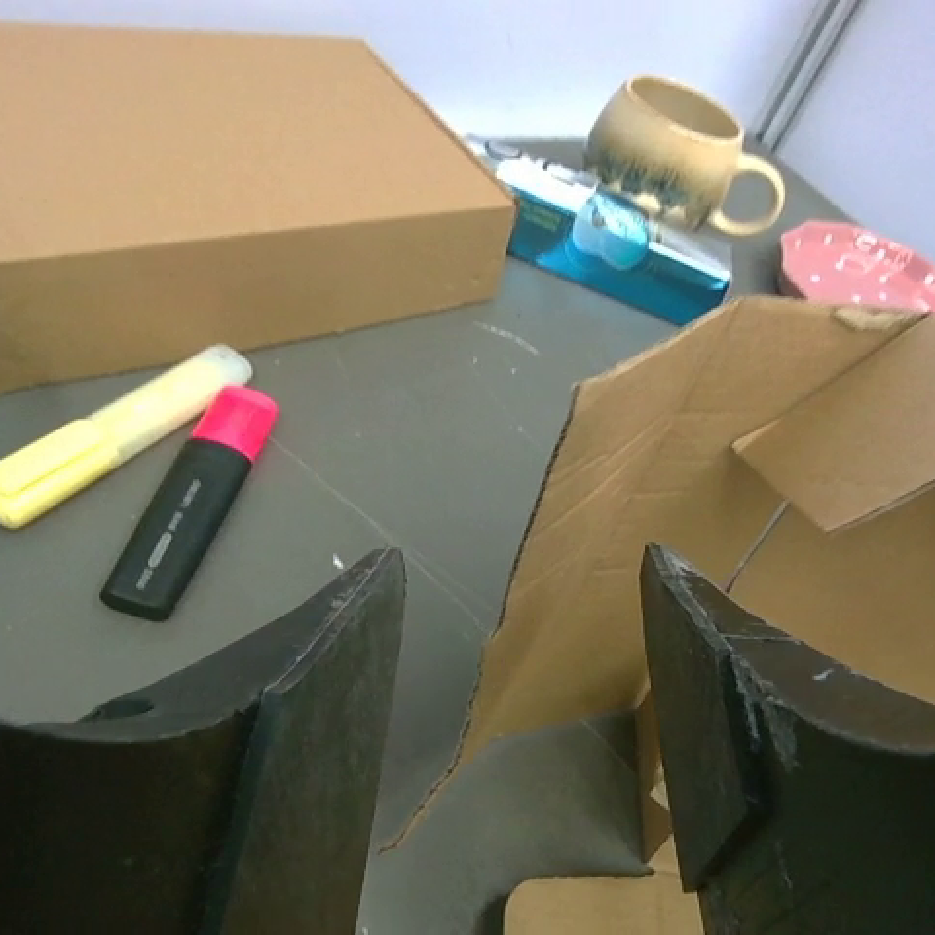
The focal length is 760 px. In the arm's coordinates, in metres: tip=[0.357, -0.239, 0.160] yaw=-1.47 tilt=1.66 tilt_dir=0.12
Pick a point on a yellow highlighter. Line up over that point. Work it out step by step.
Yellow highlighter: pixel (51, 468)
Where the gripper would land: (397, 824)
Offset right in the image ≈ -0.142 m
Offset up in the image ≈ 0.100 m
Image right, in the arm's axes = (cos(yaw), sin(yaw)) = (cos(-1.47), sin(-1.47)) = (0.101, -0.995)
Image up, in the arm's axes = (-sin(yaw), cos(yaw)) = (0.995, 0.101)
Move = offset right · image right + offset up · image up = -0.142 · (0.101, -0.995) + 0.100 · (0.995, 0.101) = (0.085, 0.151) m
Goal = tip + move = (0.357, -0.239) + (0.085, 0.151) = (0.442, -0.088) m
Distance to move = √(0.085² + 0.151²) = 0.173 m
Lined up before the move (within 0.02 m)? 0.173 ≥ 0.02, so no
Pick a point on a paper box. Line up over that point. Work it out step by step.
Paper box: pixel (139, 195)
Where the gripper would land: (397, 824)
Offset right in the image ≈ -0.147 m
Offset up in the image ≈ 0.209 m
Image right, in the arm's axes = (cos(yaw), sin(yaw)) = (cos(-1.47), sin(-1.47)) = (0.101, -0.995)
Image up, in the arm's axes = (-sin(yaw), cos(yaw)) = (0.995, 0.101)
Move = offset right · image right + offset up · image up = -0.147 · (0.101, -0.995) + 0.209 · (0.995, 0.101) = (0.193, 0.167) m
Goal = tip + move = (0.357, -0.239) + (0.193, 0.167) = (0.550, -0.072) m
Distance to move = √(0.193² + 0.167²) = 0.255 m
Lined up before the move (within 0.02 m)? 0.255 ≥ 0.02, so no
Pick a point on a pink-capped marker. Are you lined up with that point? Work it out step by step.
Pink-capped marker: pixel (178, 526)
Where the gripper would land: (397, 824)
Offset right in the image ≈ -0.094 m
Offset up in the image ≈ 0.088 m
Image right, in the arm's axes = (cos(yaw), sin(yaw)) = (cos(-1.47), sin(-1.47)) = (0.101, -0.995)
Image up, in the arm's axes = (-sin(yaw), cos(yaw)) = (0.995, 0.101)
Move = offset right · image right + offset up · image up = -0.094 · (0.101, -0.995) + 0.088 · (0.995, 0.101) = (0.078, 0.102) m
Goal = tip + move = (0.357, -0.239) + (0.078, 0.102) = (0.435, -0.137) m
Distance to move = √(0.078² + 0.102²) = 0.128 m
Lined up (within 0.02 m)? 0.128 ≥ 0.02, so no
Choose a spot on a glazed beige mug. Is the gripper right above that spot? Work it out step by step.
Glazed beige mug: pixel (663, 145)
Where the gripper would land: (397, 824)
Offset right in the image ≈ 0.104 m
Offset up in the image ≈ 0.385 m
Image right, in the arm's axes = (cos(yaw), sin(yaw)) = (cos(-1.47), sin(-1.47)) = (0.101, -0.995)
Image up, in the arm's axes = (-sin(yaw), cos(yaw)) = (0.995, 0.101)
Move = offset right · image right + offset up · image up = 0.104 · (0.101, -0.995) + 0.385 · (0.995, 0.101) = (0.394, -0.065) m
Goal = tip + move = (0.357, -0.239) + (0.394, -0.065) = (0.751, -0.304) m
Distance to move = √(0.394² + (-0.065)²) = 0.399 m
Lined up (within 0.02 m)? 0.399 ≥ 0.02, so no
